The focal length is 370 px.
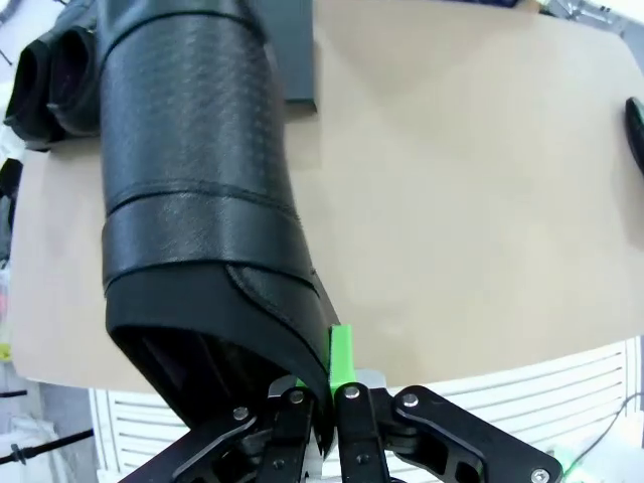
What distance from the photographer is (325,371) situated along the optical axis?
0.361 feet

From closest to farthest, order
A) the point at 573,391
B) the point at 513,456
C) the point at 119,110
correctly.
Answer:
the point at 513,456 < the point at 119,110 < the point at 573,391

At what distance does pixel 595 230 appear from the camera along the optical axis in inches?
16.66

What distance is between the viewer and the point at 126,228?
9.6cm

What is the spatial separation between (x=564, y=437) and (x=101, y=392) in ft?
2.749

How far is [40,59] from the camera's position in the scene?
31.5 cm

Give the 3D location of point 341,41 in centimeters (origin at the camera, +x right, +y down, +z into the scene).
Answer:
(2.6, -31.2, 48.8)

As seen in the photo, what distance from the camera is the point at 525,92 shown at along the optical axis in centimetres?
46.6

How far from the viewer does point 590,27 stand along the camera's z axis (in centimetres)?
50.0

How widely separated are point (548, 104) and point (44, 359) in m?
0.863

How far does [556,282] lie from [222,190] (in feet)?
1.515

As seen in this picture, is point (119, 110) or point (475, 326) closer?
point (119, 110)

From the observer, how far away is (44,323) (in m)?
0.423

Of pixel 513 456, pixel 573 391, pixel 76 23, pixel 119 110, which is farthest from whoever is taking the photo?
pixel 573 391

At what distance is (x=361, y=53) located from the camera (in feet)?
1.585

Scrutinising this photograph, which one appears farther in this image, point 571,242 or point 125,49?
point 571,242

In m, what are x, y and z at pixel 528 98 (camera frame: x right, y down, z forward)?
(0.313, -0.231, 0.464)

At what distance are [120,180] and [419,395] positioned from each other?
0.112 m

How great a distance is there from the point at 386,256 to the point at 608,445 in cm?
55.1

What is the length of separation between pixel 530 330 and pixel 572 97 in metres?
0.388

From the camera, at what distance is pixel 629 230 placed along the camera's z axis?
42.1 cm

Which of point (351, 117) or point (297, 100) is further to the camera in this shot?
point (351, 117)

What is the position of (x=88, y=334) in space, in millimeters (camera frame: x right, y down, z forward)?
(-324, 117, 418)
